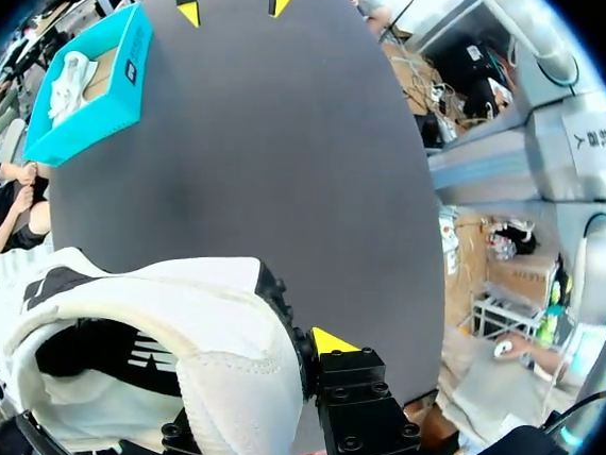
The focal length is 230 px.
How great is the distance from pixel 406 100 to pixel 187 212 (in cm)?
58.9

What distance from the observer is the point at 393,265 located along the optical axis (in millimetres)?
466

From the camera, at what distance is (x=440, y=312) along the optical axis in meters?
0.502

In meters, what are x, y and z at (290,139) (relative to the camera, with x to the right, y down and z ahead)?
(-0.023, -0.174, 0.421)

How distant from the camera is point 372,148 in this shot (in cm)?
45.7

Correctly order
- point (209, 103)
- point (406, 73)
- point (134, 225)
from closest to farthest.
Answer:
point (134, 225) < point (209, 103) < point (406, 73)

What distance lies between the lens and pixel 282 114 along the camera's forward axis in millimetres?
418

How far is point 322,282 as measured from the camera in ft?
1.415

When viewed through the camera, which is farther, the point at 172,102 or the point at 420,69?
the point at 420,69

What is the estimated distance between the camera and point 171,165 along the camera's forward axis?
0.373m

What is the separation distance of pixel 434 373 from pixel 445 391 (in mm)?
291

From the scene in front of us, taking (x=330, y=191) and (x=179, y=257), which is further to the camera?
(x=330, y=191)

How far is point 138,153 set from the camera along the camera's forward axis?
356mm

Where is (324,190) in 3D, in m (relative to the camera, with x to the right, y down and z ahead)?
(0.043, -0.072, 0.434)

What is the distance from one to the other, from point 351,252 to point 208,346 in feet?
1.348

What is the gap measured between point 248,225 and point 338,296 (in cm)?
22.6

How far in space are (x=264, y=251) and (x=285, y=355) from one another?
0.346 m

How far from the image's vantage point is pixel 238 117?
40.0 cm

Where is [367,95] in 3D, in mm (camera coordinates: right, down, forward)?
(157, -320, 459)

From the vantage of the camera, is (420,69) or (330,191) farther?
(420,69)

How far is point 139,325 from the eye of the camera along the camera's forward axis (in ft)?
0.174

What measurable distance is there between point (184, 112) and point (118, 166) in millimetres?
183

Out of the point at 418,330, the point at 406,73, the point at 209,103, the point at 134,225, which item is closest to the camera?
the point at 134,225
